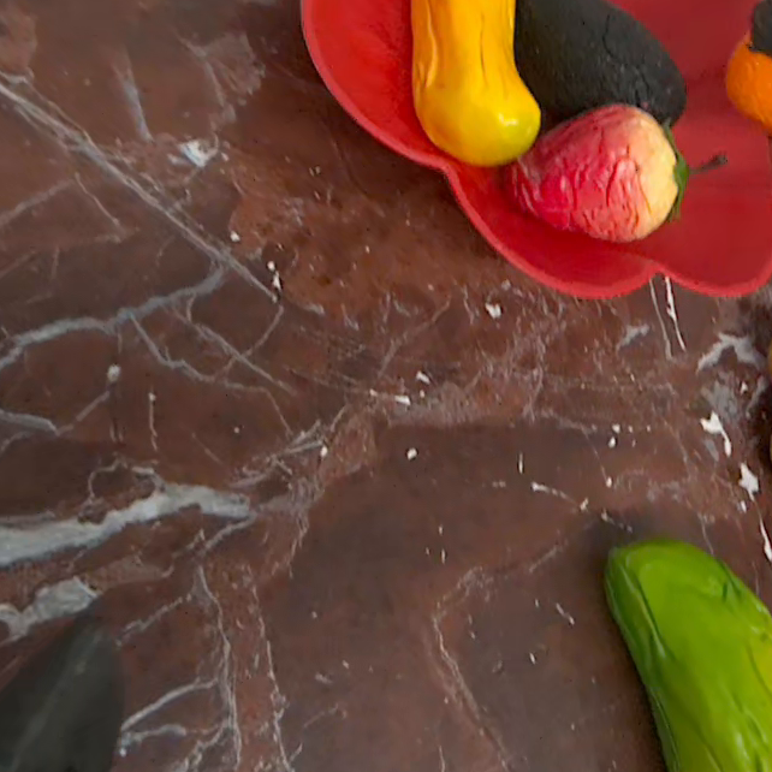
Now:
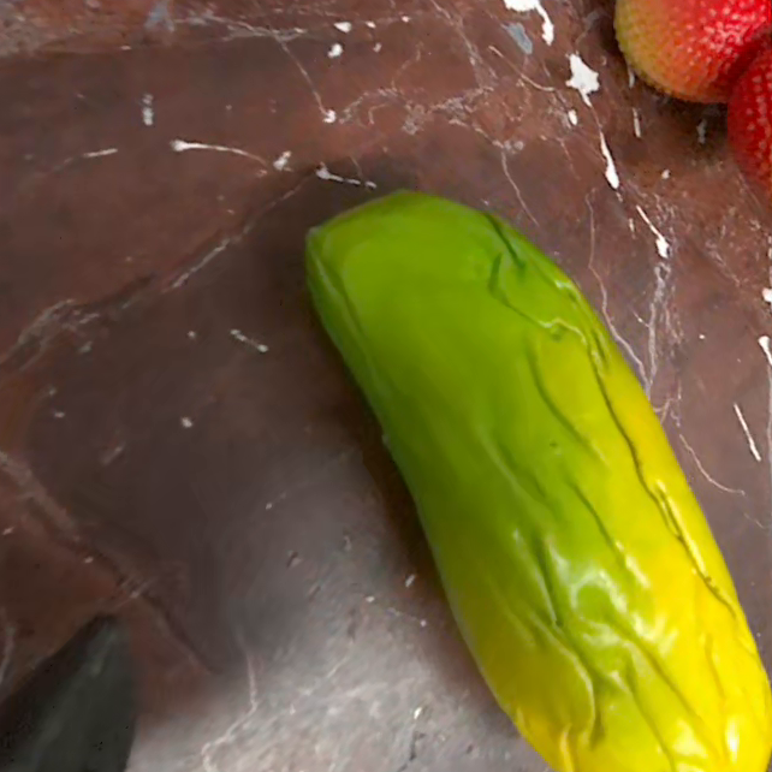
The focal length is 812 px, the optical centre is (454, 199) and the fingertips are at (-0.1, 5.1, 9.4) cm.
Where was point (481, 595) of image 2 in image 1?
out of view
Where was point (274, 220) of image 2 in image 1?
[581, 541]
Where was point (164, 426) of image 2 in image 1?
[521, 657]
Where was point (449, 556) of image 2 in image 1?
out of view
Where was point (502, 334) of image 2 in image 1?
[730, 631]
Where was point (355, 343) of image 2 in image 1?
[643, 622]
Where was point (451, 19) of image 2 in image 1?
[673, 432]
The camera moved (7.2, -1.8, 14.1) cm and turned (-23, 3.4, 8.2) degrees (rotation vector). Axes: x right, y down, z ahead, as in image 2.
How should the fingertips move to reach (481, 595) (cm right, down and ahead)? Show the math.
In image 1: out of view, so can't triangulate
Depth by eye ≈ 14.2 cm
Right of the camera ≈ 0.5 cm
Down from the camera ≈ 6.5 cm
From the fingertips = (right, down, depth) − fingertips = (0.5, 6.5, 14.2) − (-0.1, 5.1, 9.4) = (0.6, 1.4, 4.8) cm
Between the fingers? no
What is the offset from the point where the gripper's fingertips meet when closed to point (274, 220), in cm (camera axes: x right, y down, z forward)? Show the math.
In image 1: (581, 541)
Lens distortion: small
Corrected for the turn = (581, 541) rotated by (23, -3.4, -8.2) degrees = (545, 180)
Parallax in x = 545 − 274 = 271 px
Pixels from centre = 545 − 454 = 91 px
Depth = (focal length × move right − pixels from centre × move ahead) / parallax = (812 × 7.2 − 91 × 14.1) / 271 = (5846.4 − 1283.1) / 271 = 4563.3 / 271 = 16.8 cm
Right of the camera = (x − centre x) × depth / focal length = (274 − 454) × 16.8 / 812 = -3.7 cm
Down from the camera = (y − centre y) × depth / focal length = (220 − 199) × 16.8 / 812 = 0.4 cm
From the fingertips = (right, down, depth) − fingertips = (-3.7, 0.4, 16.8) − (-0.1, 5.1, 9.4) = (-3.6, -4.7, 7.4) cm
Between the fingers? no
